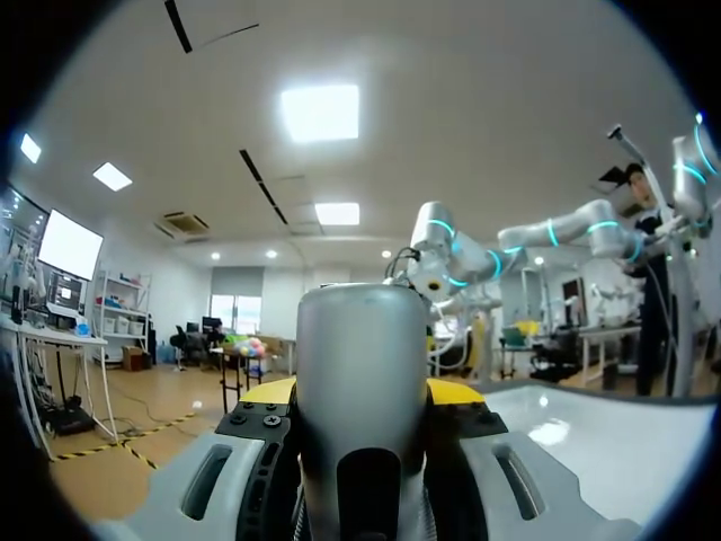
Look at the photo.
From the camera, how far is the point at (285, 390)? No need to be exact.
0.1 m

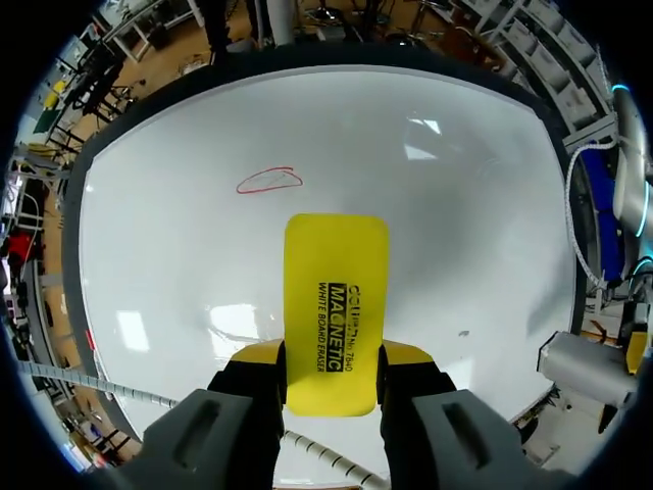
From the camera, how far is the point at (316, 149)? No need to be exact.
0.2 m

